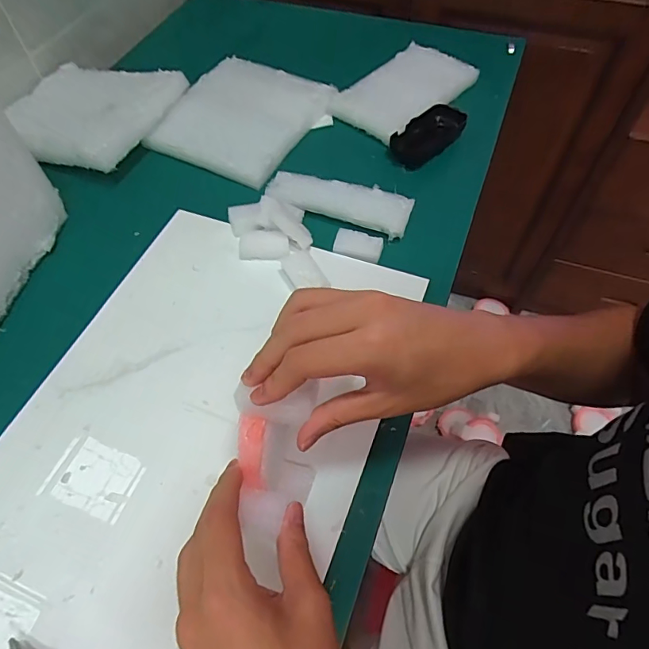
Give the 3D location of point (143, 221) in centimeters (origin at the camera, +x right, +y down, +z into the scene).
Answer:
(-21.6, -12.2, 55.3)

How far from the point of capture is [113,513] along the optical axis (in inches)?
14.21

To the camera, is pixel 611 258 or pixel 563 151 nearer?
pixel 563 151

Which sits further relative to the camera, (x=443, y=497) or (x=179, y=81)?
(x=179, y=81)

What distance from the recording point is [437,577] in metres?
0.47

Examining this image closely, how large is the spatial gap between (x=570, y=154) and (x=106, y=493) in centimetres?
93.6

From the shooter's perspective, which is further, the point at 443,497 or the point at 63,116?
the point at 63,116

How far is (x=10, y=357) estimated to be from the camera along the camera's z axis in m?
0.46

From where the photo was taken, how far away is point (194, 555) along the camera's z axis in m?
0.24

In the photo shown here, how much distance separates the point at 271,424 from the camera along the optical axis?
284 mm

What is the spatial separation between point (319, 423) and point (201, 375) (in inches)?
7.50

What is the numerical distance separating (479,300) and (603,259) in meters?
0.35

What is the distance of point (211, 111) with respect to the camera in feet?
2.08

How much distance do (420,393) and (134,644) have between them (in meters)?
0.27

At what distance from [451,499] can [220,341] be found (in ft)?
0.97

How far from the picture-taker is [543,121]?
2.754ft

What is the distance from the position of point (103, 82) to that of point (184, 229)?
30.4 cm

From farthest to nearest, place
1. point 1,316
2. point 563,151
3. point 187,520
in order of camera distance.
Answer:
point 563,151 → point 1,316 → point 187,520

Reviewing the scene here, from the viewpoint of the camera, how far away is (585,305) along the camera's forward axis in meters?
1.23

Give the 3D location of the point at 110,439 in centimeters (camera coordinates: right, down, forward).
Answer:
(-18.2, 9.8, 39.5)

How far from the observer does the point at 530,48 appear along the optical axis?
761 mm

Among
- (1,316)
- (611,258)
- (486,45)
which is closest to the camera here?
(1,316)

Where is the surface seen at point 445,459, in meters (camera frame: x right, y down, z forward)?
(0.142, 0.159, 0.544)
